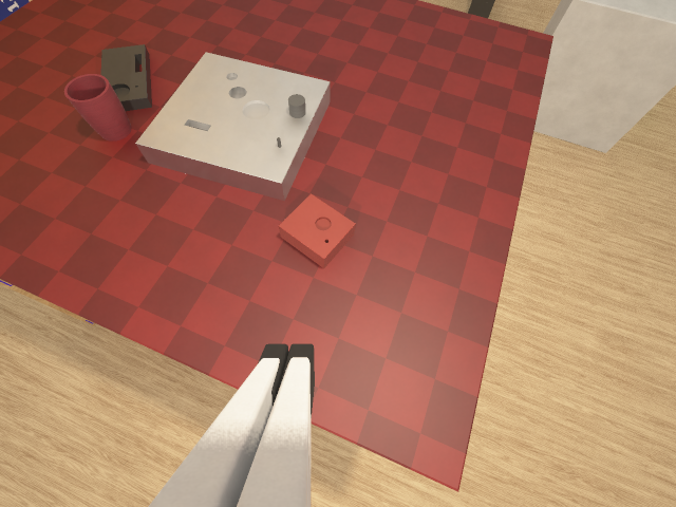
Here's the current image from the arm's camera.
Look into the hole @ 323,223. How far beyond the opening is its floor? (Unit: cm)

0.4

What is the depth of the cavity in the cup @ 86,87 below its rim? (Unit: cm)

6.7

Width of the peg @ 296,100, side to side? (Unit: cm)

2.3

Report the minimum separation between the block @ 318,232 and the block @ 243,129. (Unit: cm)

3.3

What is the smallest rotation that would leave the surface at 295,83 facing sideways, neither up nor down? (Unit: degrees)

90

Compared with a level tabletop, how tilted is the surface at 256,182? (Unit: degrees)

89

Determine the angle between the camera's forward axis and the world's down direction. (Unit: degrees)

27

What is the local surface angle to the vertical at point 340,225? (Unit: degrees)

90

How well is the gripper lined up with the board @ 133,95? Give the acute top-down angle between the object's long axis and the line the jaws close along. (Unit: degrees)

75

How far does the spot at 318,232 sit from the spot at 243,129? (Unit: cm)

18.8

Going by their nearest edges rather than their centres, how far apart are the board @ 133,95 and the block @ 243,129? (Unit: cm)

5.2

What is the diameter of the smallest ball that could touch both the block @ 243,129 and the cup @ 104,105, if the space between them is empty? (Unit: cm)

5.0

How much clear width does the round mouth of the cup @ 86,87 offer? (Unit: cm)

4.7

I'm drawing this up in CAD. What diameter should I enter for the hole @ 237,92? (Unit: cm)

2.5

